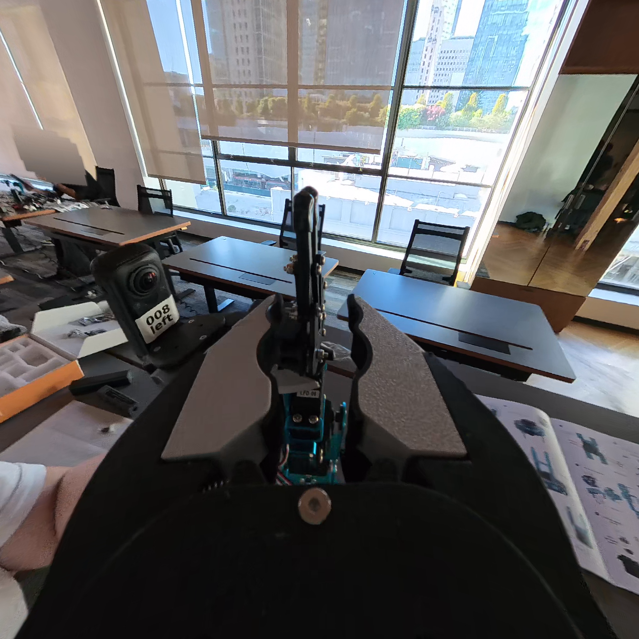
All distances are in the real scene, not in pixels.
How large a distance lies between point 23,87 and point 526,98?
22.905ft

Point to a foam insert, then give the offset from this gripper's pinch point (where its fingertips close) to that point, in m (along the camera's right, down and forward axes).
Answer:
(27, 366), offset (-1.067, 0.186, 0.829)

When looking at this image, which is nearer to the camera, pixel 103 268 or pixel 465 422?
pixel 465 422

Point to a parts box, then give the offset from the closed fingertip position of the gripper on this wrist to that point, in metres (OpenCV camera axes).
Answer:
(79, 325), offset (-1.081, 0.039, 1.057)

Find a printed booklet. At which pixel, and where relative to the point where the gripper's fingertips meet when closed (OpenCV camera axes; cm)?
(587, 484), offset (47.4, 30.4, 31.9)

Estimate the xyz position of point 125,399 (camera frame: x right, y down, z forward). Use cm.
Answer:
(-67.5, 27.9, 93.5)

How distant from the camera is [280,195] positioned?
12.548 feet

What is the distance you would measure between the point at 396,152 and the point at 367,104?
1.872 ft

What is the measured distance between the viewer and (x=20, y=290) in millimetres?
2819

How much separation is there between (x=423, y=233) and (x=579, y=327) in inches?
82.90

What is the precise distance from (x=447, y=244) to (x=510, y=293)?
101.6 centimetres

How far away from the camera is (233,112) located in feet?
11.227

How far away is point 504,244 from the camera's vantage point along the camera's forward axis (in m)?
2.518

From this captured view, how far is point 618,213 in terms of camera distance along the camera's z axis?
2.121 meters

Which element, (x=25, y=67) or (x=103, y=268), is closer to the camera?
(x=103, y=268)

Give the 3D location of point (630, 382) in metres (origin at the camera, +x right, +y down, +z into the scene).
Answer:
(2.562, 0.522, 2.208)

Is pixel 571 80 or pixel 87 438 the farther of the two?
pixel 571 80

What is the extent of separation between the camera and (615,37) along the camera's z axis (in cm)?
187.8

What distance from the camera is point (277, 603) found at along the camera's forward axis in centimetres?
4.0

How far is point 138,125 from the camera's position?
153.20 inches
